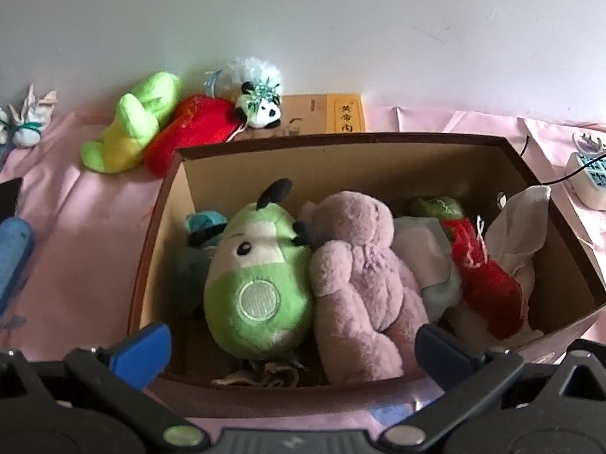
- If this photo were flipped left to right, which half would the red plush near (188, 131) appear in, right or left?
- right
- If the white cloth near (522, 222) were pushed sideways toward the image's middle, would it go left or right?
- left
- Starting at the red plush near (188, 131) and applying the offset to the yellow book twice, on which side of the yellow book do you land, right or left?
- right
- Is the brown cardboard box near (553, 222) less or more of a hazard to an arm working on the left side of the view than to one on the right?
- less
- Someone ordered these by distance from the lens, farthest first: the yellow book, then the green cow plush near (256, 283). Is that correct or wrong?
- correct
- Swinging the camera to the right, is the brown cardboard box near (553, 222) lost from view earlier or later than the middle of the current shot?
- later
